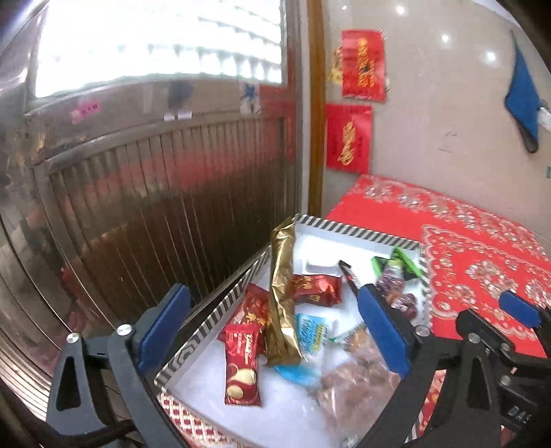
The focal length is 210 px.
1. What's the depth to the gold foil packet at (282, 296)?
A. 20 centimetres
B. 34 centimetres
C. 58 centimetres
A.
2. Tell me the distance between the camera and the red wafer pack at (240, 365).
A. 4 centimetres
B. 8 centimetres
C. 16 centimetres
C.
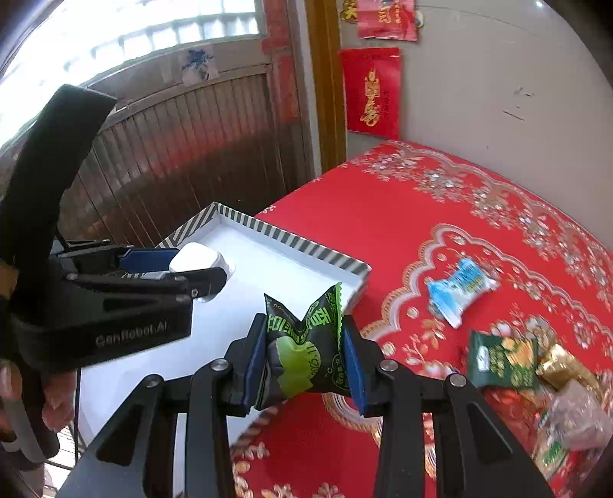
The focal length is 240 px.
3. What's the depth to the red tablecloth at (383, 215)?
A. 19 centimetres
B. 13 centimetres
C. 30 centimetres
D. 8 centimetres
C.
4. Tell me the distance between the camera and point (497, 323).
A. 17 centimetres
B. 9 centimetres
A.
